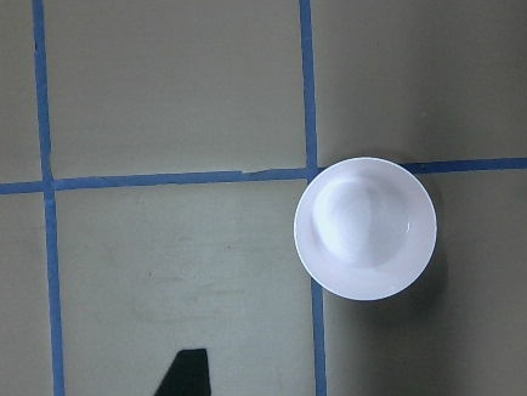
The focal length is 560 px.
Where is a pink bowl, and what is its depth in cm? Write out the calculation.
Location: (364, 226)
Edge pixels: (294, 228), (437, 228)
Apparent size = 437 − 294 = 143 px
Physical size ≈ 12.2 cm
Distance = focal length × physical size / apparent size = 560 × 12.2 / 143 = 47.8 cm
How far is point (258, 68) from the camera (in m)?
0.512
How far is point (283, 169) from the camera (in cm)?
51.4
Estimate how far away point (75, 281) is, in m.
0.516
